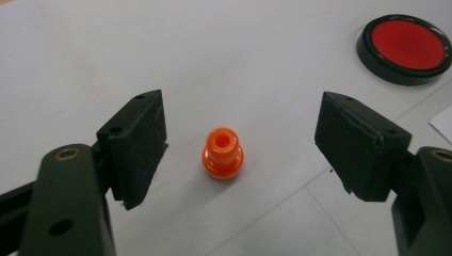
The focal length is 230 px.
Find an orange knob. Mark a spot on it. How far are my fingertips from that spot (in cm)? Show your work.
Where the fingertips would meet: pixel (236, 118), depth ≈ 10.8 cm
Orange knob: pixel (223, 158), depth ≈ 12.3 cm
Ahead = object depth - fingertip depth = 12.3 - 10.8 = 1.5 cm
Right of the fingertips ≈ -0.6 cm
Down from the fingertips ≈ 2.1 cm
Total distance = √(ahead² + right² + down²) = √(1.5² + (-0.6)² + 2.1²) = 2.6 cm
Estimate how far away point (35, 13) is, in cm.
21.8
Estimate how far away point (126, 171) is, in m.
0.076
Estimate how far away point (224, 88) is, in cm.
18.1
